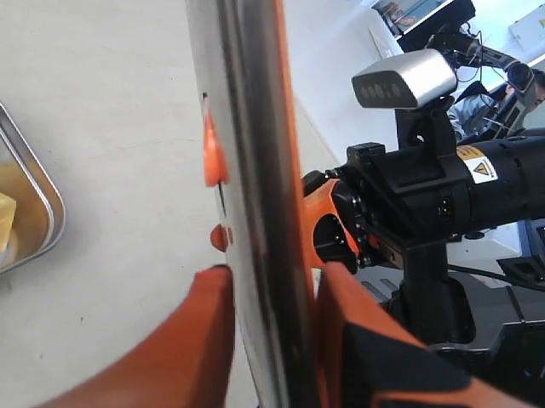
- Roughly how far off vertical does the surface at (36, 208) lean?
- 21°.
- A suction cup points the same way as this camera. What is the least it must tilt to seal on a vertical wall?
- 33°.
